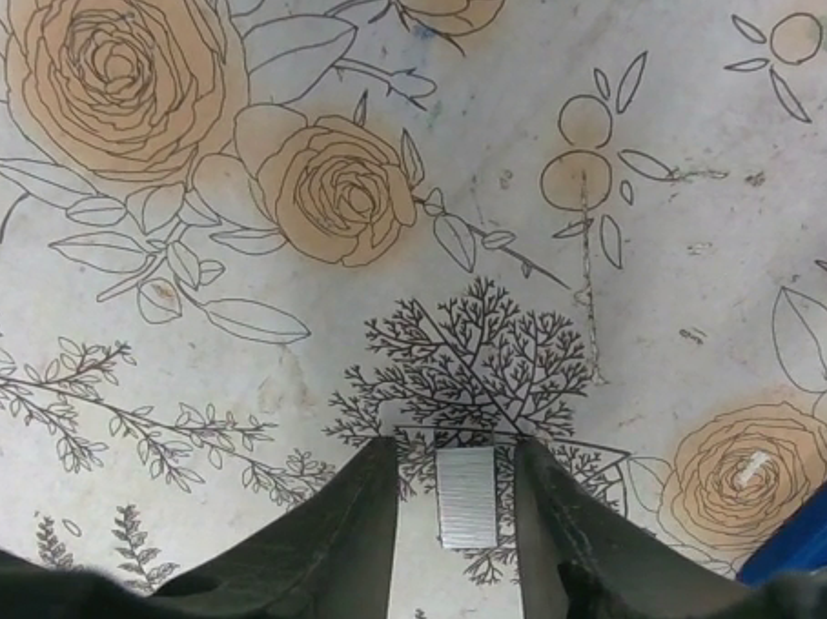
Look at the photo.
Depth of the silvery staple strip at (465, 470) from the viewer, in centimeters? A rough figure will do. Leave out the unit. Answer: 15
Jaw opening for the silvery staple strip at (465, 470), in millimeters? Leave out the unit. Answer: 12
